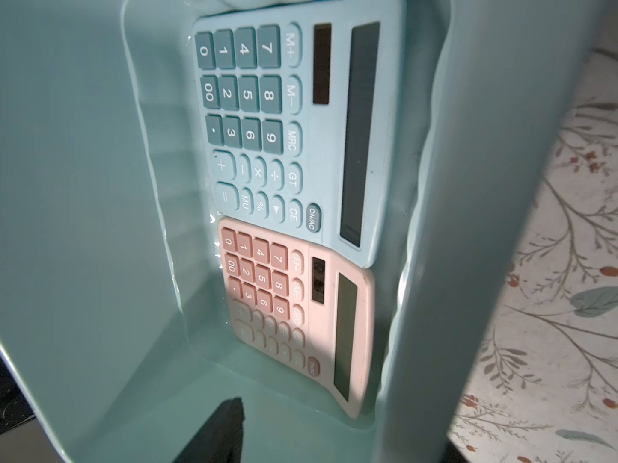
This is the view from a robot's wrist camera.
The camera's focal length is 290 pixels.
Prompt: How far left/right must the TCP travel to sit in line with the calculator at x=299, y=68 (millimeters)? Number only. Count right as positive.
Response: -15

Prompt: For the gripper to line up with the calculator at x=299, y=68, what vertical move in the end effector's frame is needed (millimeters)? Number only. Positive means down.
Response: -101

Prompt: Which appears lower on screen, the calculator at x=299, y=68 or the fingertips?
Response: the fingertips

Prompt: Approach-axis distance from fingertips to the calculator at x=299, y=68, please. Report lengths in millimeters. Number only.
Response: 124

